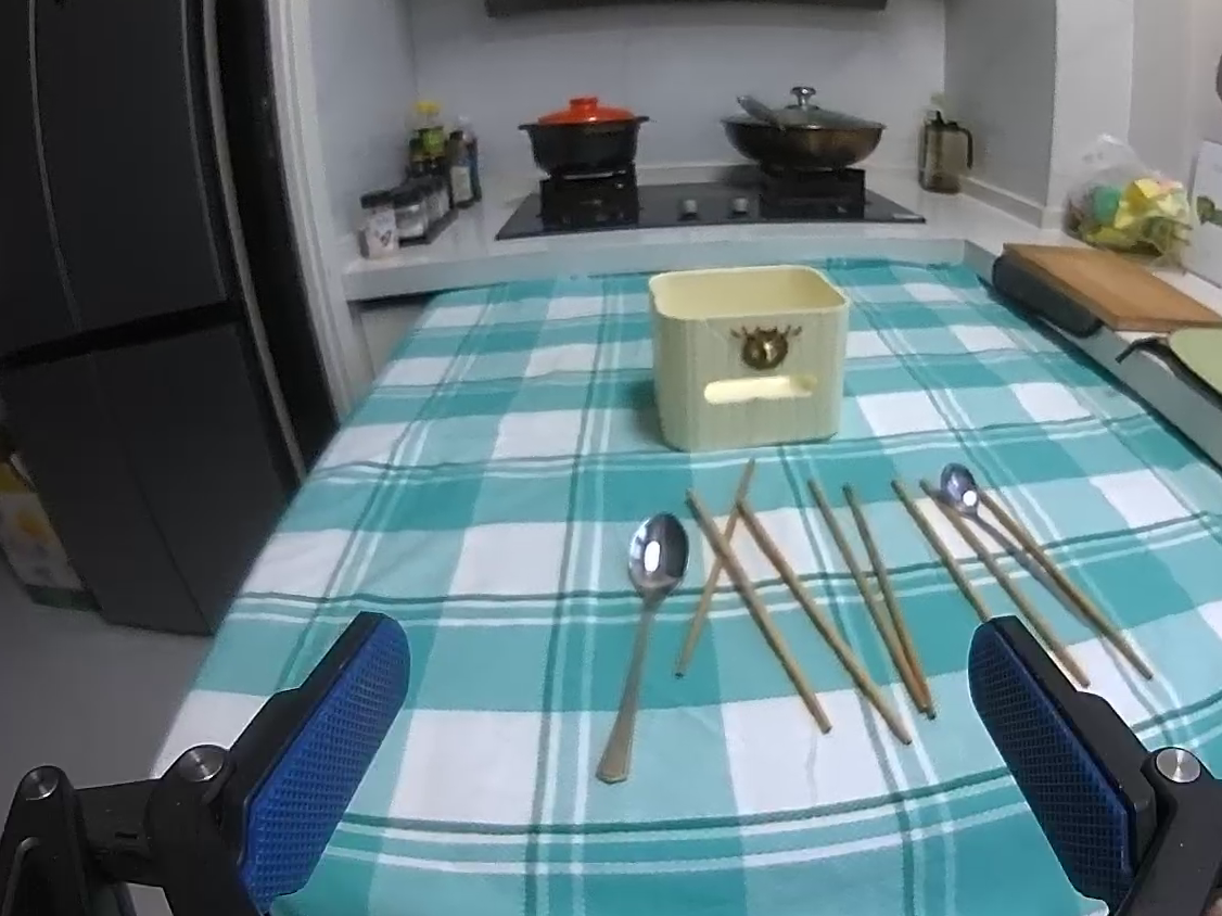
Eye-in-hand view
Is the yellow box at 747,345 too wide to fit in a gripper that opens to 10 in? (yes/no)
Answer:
No.
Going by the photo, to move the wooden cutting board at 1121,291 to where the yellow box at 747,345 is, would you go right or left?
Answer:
Left.
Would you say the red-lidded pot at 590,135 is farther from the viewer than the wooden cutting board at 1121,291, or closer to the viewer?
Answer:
Farther.
